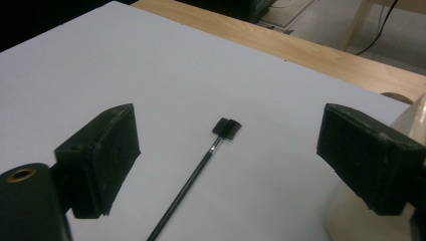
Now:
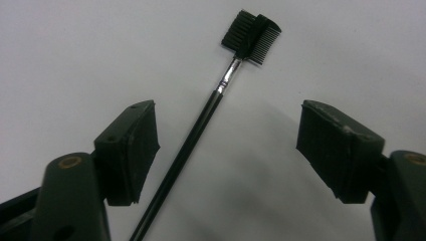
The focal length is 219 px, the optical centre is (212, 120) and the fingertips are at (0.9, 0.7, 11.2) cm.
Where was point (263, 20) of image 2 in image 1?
[233, 121]
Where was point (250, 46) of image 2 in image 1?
[226, 132]
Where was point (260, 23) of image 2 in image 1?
[231, 122]
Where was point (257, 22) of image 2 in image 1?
[229, 122]
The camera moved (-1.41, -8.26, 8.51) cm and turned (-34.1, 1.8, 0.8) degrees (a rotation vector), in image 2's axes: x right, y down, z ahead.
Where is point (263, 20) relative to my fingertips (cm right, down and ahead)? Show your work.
Match in image 1: (233, 121)
Lens distortion: small
Corrected for the turn = (233, 121) rotated by (34.1, -1.8, -0.8) degrees = (228, -27)
Shift in y = -27 − 20 = -47 px
Pixels from centre = -27 − 120 = -147 px
Depth = (focal length × move down − pixels from centre × move ahead) ÷ shift = (219 × (-8.26) − (-147) × 8.51) ÷ (-47) = (-1808.94 − (-1250.97)) ÷ (-47) = -557.97 ÷ (-47) = 11.9 cm
Right of the camera = (x − centre x) × depth ÷ focal length = (263 − 212) × 11.9 ÷ 219 = 2.8 cm
Down from the camera = (y − centre y) × depth ÷ focal length = (20 − 120) × 11.9 ÷ 219 = -5.4 cm
Offset = (right, down, depth) − fingertips = (2.8, -5.4, 11.9) − (0.9, 0.7, 11.2) = (1.9, -6.1, 0.7) cm
Would the fingertips close on that exact spot? no
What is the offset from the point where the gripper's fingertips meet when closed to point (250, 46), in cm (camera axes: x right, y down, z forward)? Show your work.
Match in image 1: (226, 132)
Lens distortion: small
Corrected for the turn = (226, 132) rotated by (34.1, -1.8, -0.8) degrees = (220, -11)
Shift in y = -11 − 46 = -57 px
Pixels from centre = -11 − 120 = -131 px
Depth = (focal length × move down − pixels from centre × move ahead) ÷ shift = (219 × (-8.26) − (-131) × 8.51) ÷ (-57) = (-1808.94 − (-1114.81)) ÷ (-57) = -694.13 ÷ (-57) = 12.2 cm
Right of the camera = (x − centre x) × depth ÷ focal length = (250 − 212) × 12.2 ÷ 219 = 2.1 cm
Down from the camera = (y − centre y) × depth ÷ focal length = (46 − 120) × 12.2 ÷ 219 = -4.1 cm
Offset = (right, down, depth) − fingertips = (2.1, -4.1, 12.2) − (0.9, 0.7, 11.2) = (1.2, -4.8, 1.0) cm
Would the fingertips close on that exact spot? no
